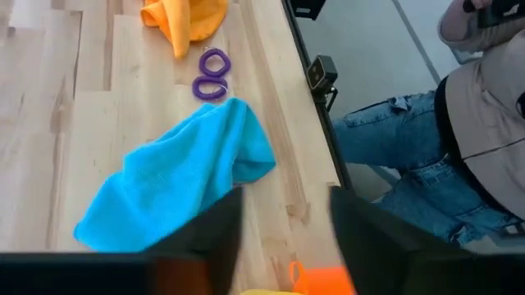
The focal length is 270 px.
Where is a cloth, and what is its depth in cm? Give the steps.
Pixel: (212, 154)
Opposite edges: (75, 238), (258, 124)
Size in the image = sqrt((258 - 75)**2 + (238 - 124)**2) = 216 px
True size ~ 25.3 cm
Distance = focal length * true size / size in the image = 270 * 25.3 / 216 = 31.6 cm
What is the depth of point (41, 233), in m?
0.28
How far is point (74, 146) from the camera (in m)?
0.33
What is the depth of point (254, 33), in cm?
50.4
